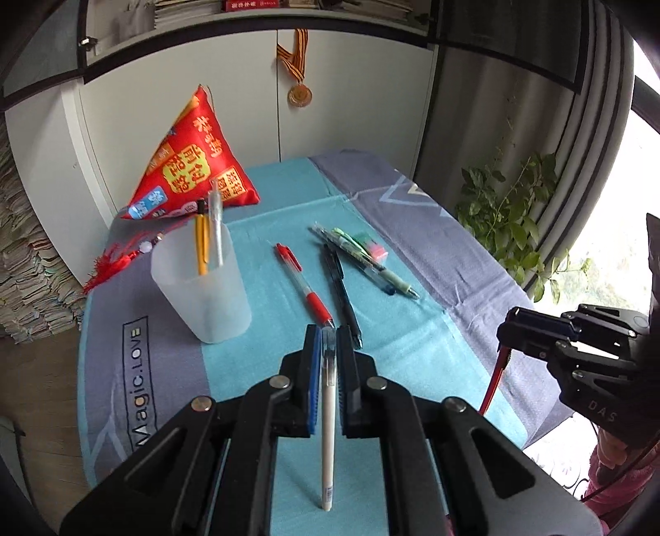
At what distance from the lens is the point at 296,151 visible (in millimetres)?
681

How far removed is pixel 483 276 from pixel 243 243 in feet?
1.062

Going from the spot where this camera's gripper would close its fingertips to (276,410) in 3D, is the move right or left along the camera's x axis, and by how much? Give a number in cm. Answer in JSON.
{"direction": "left", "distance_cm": 1.7}

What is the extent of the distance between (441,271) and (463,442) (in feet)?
0.911

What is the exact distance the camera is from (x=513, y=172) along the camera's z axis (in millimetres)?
569

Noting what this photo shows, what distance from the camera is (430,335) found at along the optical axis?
0.785 ft

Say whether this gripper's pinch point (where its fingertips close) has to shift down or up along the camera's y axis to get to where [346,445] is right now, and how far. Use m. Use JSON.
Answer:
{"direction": "down", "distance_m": 0.107}

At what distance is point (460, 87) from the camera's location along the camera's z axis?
616 millimetres

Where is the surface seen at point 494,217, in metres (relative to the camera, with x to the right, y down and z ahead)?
(0.413, -0.132, 0.537)

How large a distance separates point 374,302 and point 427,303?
6.1cm

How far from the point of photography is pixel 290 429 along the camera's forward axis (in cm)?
6.5

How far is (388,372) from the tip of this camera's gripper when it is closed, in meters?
0.114

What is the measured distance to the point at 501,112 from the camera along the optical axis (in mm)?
524

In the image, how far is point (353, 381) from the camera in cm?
8.1

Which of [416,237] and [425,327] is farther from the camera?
[416,237]

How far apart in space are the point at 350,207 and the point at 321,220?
5.5 centimetres

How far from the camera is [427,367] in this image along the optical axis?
0.711 feet

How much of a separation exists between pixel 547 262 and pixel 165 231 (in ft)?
3.098

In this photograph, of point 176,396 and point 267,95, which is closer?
point 176,396

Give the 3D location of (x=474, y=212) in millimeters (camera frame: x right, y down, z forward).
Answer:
(344, -137, 528)

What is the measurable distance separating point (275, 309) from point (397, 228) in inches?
8.19

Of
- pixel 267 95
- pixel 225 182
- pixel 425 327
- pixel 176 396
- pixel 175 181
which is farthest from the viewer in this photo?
pixel 267 95

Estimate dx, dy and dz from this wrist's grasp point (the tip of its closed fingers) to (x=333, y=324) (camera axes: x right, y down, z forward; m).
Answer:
(0.002, 0.018, 0.112)

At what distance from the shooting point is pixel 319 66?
51.0 cm

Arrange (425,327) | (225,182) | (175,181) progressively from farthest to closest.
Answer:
1. (225,182)
2. (175,181)
3. (425,327)

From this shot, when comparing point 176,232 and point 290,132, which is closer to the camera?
point 176,232

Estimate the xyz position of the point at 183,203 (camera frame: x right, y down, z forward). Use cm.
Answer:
(-20.7, -9.2, 30.3)
